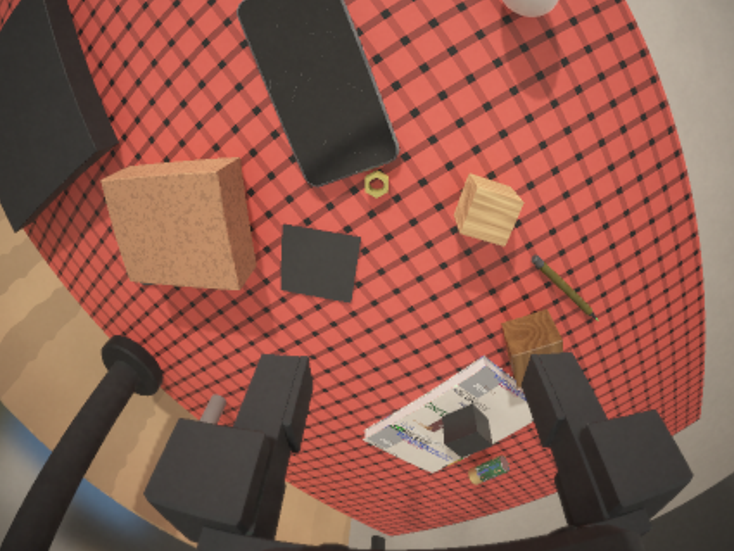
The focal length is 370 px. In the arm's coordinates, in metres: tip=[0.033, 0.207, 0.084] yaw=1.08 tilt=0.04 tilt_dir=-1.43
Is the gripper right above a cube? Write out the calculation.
Cube: at (487, 209)
Where the gripper would land: (411, 186)
Error right in the picture ≈ 0.050 m
Error up in the picture ≈ -0.004 m
Picture right, in the arm's axes = (cos(yaw), sin(yaw)) = (cos(1.08), sin(1.08)) = (0.471, 0.882)
Picture up, in the arm's axes = (-sin(yaw), cos(yaw)) = (-0.882, 0.471)
Move = error right * picture right + error up * picture up = 0.050 * (0.471, 0.882) + (-0.004) * (-0.882, 0.471) = (0.027, 0.042) m
New position = tip + move = (0.033, 0.207) + (0.027, 0.042) = (0.060, 0.249) m
Distance to move = sqrt(0.027^2 + 0.042^2) = 0.050 m
Lined up (within 0.02 m)? 0.050 >= 0.02, so no
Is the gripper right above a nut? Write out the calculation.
Nut: at (372, 190)
Where the gripper would land: (411, 186)
Error right in the picture ≈ -0.027 m
Error up in the picture ≈ -0.002 m
Picture right, in the arm's axes = (cos(yaw), sin(yaw)) = (cos(1.08), sin(1.08)) = (0.471, 0.882)
Picture up, in the arm's axes = (-sin(yaw), cos(yaw)) = (-0.882, 0.471)
Move = error right * picture right + error up * picture up = -0.027 * (0.471, 0.882) + (-0.002) * (-0.882, 0.471) = (-0.011, -0.025) m
New position = tip + move = (0.033, 0.207) + (-0.011, -0.025) = (0.022, 0.182) m
Distance to move = sqrt((-0.011)^2 + (-0.025)^2) = 0.027 m
Lined up (within 0.02 m)? 0.027 >= 0.02, so no
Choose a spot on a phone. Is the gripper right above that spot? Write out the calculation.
Phone: at (318, 76)
Where the gripper would land: (411, 186)
Error right in the picture ≈ -0.062 m
Error up in the picture ≈ 0.078 m
Picture right, in the arm's axes = (cos(yaw), sin(yaw)) = (cos(1.08), sin(1.08)) = (0.471, 0.882)
Picture up, in the arm's axes = (-sin(yaw), cos(yaw)) = (-0.882, 0.471)
Move = error right * picture right + error up * picture up = -0.062 * (0.471, 0.882) + 0.078 * (-0.882, 0.471) = (-0.098, -0.018) m
New position = tip + move = (0.033, 0.207) + (-0.098, -0.018) = (-0.065, 0.189) m
Distance to move = sqrt((-0.098)^2 + (-0.018)^2) = 0.100 m
Lined up (within 0.02 m)? 0.100 >= 0.02, so no
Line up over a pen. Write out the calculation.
Pen: at (563, 285)
Where the gripper would land: (411, 186)
Error right in the picture ≈ 0.133 m
Error up in the picture ≈ -0.079 m
Picture right, in the arm's axes = (cos(yaw), sin(yaw)) = (cos(1.08), sin(1.08)) = (0.471, 0.882)
Picture up, in the arm's axes = (-sin(yaw), cos(yaw)) = (-0.882, 0.471)
Move = error right * picture right + error up * picture up = 0.133 * (0.471, 0.882) + (-0.079) * (-0.882, 0.471) = (0.132, 0.080) m
New position = tip + move = (0.033, 0.207) + (0.132, 0.080) = (0.165, 0.287) m
Distance to move = sqrt(0.132^2 + 0.080^2) = 0.154 m
Lined up already (within 0.02 m)? 0.154 >= 0.02, so no
